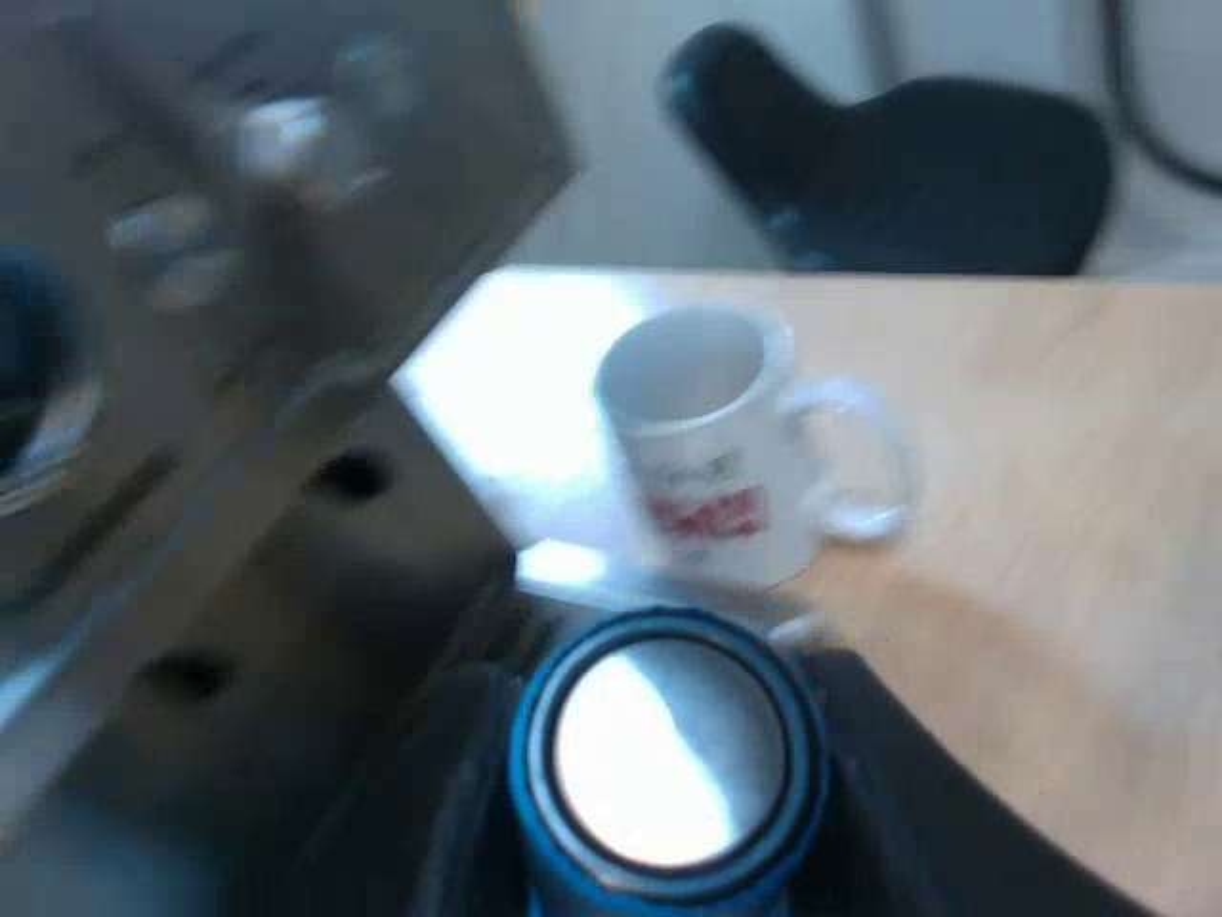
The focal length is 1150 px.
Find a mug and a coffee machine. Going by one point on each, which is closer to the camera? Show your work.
Mug: pixel (711, 472), depth ≈ 42.7 cm
Coffee machine: pixel (256, 583), depth ≈ 34.7 cm
Comparison: 34.7 < 42.7
Closer to the camera: coffee machine
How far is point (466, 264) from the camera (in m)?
0.247
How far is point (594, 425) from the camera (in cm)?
58.6
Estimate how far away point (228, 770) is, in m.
0.346
